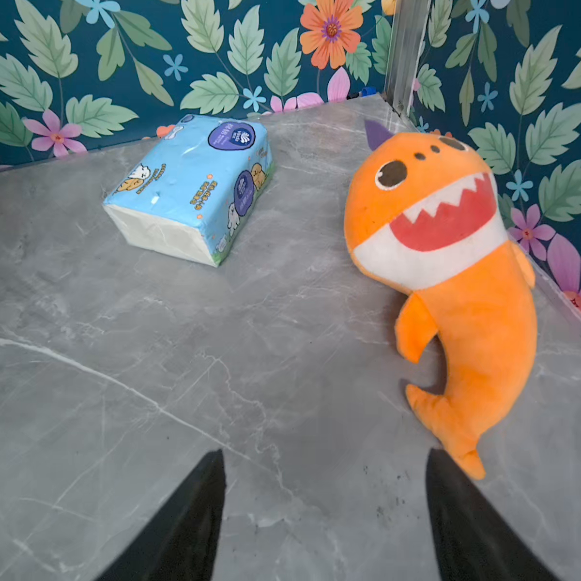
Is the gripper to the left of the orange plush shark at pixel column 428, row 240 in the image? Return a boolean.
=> true
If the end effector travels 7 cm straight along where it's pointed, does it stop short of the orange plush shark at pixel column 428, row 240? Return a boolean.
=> true
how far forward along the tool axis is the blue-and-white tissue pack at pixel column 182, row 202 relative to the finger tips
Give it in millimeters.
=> 205 mm along the approach axis.
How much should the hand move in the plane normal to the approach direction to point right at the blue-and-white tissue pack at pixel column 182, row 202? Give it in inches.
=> Move 4.4 in left and 0.8 in up.
